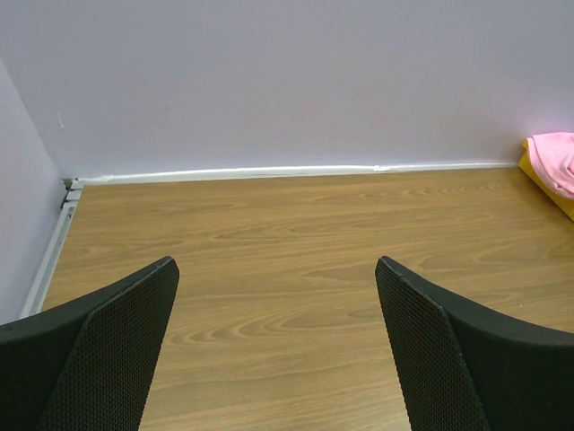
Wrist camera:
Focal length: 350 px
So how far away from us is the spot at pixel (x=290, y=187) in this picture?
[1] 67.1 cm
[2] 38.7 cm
[1] 67.1 cm
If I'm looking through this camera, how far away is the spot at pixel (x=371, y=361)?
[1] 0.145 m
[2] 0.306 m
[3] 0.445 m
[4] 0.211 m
[3] 0.445 m
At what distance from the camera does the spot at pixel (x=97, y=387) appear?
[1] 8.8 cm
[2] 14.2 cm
[1] 8.8 cm
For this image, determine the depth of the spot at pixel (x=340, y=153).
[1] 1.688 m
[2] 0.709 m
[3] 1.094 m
[2] 0.709 m
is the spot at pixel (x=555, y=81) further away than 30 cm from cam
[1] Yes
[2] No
[1] Yes
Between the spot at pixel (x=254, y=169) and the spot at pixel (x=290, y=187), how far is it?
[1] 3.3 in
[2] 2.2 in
[1] 3.3 in
